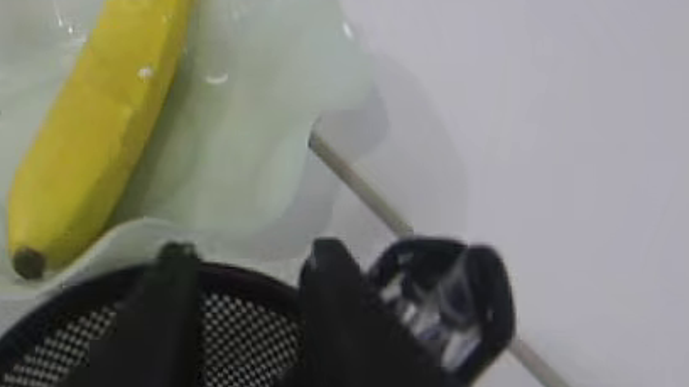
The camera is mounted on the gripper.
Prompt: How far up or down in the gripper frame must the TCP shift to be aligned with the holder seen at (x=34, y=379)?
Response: down: 5.1 centimetres

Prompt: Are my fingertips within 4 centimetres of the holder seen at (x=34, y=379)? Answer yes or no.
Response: no

